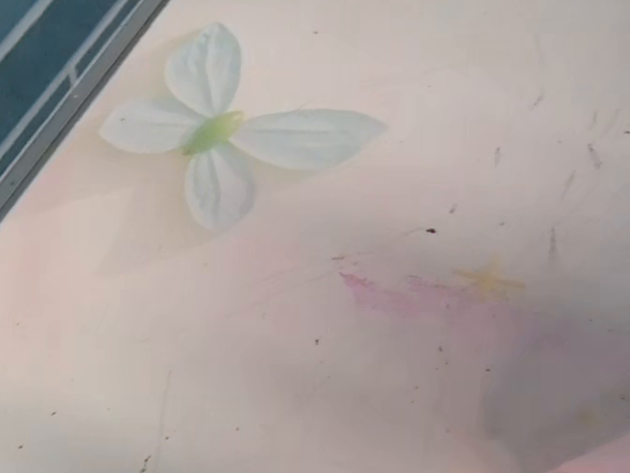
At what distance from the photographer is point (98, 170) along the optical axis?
282mm

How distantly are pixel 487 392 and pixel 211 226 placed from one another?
0.12m

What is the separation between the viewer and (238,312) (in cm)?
24.0

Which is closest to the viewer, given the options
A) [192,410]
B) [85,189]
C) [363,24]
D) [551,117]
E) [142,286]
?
[192,410]

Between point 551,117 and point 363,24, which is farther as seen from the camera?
point 363,24

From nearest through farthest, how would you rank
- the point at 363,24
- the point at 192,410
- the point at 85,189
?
the point at 192,410
the point at 85,189
the point at 363,24

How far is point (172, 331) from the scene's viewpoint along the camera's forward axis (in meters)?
0.23

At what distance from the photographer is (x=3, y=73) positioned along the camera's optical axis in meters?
0.32

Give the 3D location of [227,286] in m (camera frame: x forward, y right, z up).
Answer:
(0.247, -0.034, -0.018)

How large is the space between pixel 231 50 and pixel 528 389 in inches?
7.87

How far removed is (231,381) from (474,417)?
0.08 m

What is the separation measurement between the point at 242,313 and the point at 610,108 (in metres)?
0.17

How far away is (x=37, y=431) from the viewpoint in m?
0.20

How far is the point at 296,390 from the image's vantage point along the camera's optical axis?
0.730ft

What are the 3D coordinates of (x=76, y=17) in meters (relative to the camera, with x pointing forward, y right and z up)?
(0.370, -0.135, 0.114)

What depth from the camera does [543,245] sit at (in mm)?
271

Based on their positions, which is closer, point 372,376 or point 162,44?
point 372,376

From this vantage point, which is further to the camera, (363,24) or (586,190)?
(363,24)

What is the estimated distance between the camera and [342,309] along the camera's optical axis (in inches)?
9.66

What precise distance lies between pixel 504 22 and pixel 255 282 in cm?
17.4

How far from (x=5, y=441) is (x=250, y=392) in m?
0.09

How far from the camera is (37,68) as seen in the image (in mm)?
346

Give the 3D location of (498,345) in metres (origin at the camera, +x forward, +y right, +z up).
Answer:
(0.242, 0.060, -0.038)
